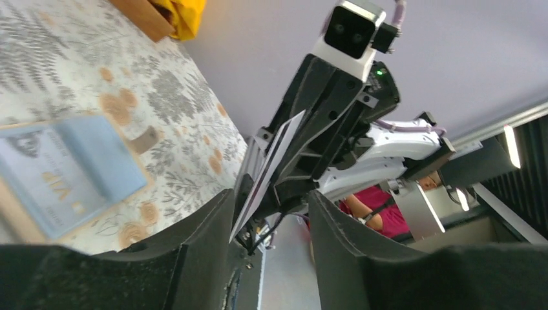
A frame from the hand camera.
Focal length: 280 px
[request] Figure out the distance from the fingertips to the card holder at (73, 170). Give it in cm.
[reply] 21.9cm
